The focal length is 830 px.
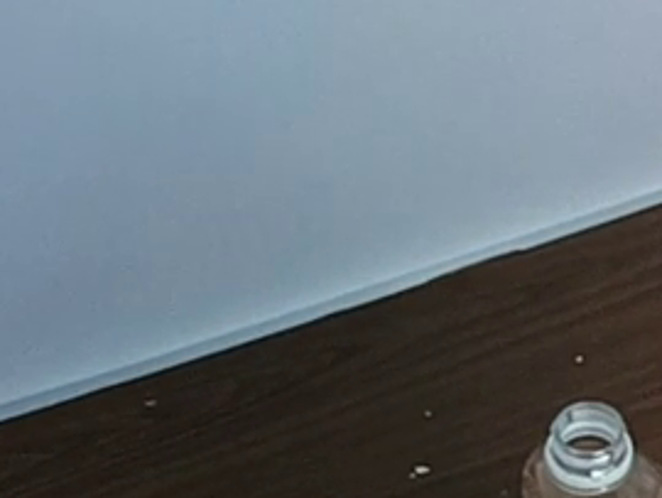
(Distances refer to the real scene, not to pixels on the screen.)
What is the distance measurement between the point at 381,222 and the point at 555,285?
145mm

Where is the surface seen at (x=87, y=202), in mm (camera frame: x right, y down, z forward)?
(-176, -33, 576)

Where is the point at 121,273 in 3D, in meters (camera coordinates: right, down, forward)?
(-0.158, 0.018, 0.610)

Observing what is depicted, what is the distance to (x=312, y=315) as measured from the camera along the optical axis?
0.646 m

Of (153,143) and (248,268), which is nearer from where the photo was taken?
(153,143)

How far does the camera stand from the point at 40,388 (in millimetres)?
637

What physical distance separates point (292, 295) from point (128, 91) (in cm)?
21.2

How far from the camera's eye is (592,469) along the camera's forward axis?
0.265 m

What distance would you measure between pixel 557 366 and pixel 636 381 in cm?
5.6

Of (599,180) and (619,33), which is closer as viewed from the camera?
(619,33)

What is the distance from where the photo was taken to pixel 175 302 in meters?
0.633

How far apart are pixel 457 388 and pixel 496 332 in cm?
6.2

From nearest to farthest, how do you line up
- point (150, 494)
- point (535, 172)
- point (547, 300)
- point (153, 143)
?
point (150, 494) < point (153, 143) < point (547, 300) < point (535, 172)

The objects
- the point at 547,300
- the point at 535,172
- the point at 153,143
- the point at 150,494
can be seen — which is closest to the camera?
the point at 150,494

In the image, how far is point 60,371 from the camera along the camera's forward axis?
637mm

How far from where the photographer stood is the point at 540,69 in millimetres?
615

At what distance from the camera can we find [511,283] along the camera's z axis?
2.061 feet

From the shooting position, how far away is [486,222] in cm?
67.3

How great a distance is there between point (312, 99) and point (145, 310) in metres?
0.208

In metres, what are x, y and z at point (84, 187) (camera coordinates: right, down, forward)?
(-0.176, -0.043, 0.570)

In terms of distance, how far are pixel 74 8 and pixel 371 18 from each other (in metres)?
0.203

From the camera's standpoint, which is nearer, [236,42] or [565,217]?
[236,42]

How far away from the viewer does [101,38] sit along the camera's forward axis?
521mm
